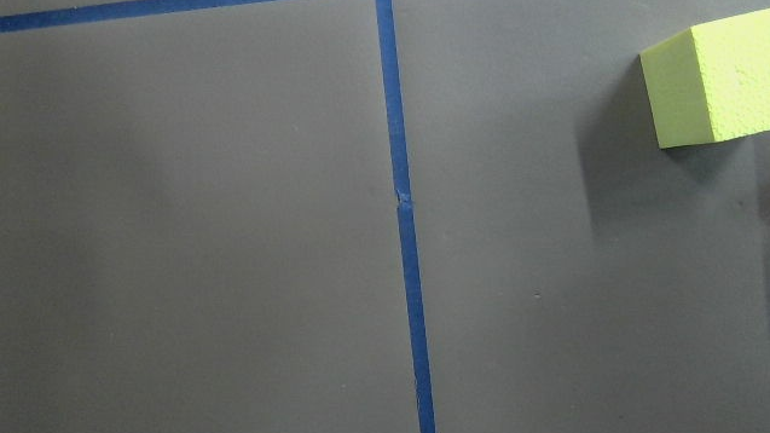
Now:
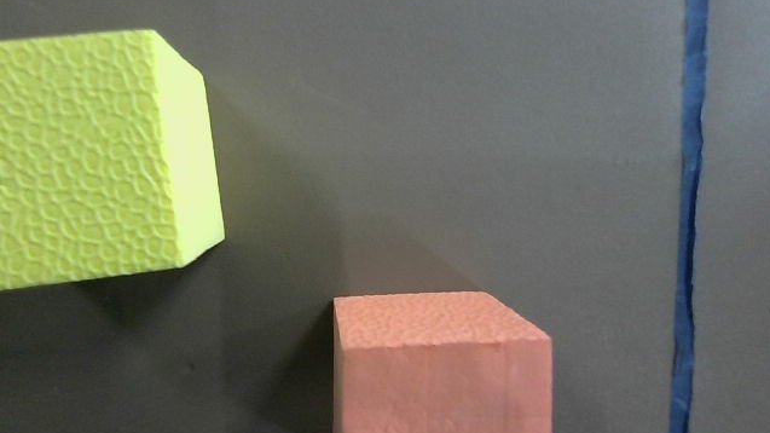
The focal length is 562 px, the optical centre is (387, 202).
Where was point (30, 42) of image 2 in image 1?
[751, 14]
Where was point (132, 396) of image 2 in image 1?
[708, 223]
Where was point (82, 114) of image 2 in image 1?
out of view
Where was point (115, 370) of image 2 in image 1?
[698, 208]
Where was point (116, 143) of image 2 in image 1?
out of view
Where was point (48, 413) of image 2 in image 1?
[663, 235]
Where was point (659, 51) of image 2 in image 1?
out of view
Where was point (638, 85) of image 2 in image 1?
out of view
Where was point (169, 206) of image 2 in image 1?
out of view
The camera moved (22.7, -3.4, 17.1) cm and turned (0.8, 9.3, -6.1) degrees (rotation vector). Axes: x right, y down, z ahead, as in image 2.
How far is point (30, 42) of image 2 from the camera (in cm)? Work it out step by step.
Same point in image 1: (751, 14)
Lens distortion: small
Corrected for the turn = (751, 14) rotated by (-0.8, -9.3, 6.1) degrees = (647, 70)
Parallax in x = 647 - 30 = 617 px
Pixels from centre = 647 - 387 = 260 px
Depth = (focal length × move right - pixels from centre × move ahead) / parallax = (562 × 22.7 - 260 × 17.1) / 617 = (12757.4 - 4446) / 617 = 8311.4 / 617 = 13.5 cm
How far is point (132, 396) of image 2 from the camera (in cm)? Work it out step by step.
Same point in image 1: (708, 223)
Lens distortion: small
Corrected for the turn = (708, 223) rotated by (-0.8, -9.3, 6.1) degrees = (593, 256)
Parallax in x = 593 - 132 = 461 px
Pixels from centre = 593 - 387 = 206 px
Depth = (focal length × move right - pixels from centre × move ahead) / parallax = (562 × 22.7 - 206 × 17.1) / 461 = (12757.4 - 3522.6) / 461 = 9234.8 / 461 = 20.0 cm
